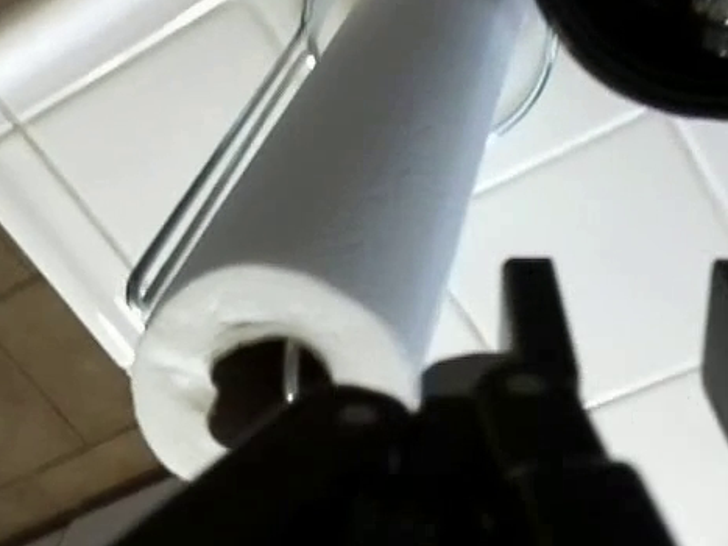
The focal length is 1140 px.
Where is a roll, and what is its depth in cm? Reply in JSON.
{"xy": [320, 264], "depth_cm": 28.5}
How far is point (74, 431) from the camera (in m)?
1.99
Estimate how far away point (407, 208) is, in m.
0.33
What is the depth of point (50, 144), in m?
0.62
